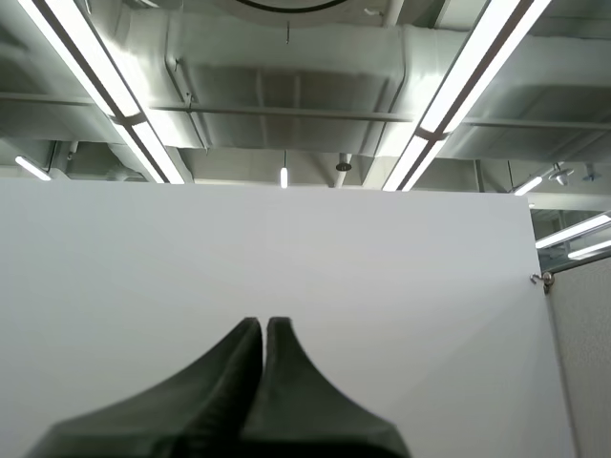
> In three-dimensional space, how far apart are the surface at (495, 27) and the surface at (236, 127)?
1.57 metres
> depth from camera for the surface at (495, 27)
1.44 metres
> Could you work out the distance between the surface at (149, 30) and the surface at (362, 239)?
1.96 metres
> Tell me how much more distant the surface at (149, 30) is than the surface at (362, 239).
1.34 metres
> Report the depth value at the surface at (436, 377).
0.56 metres
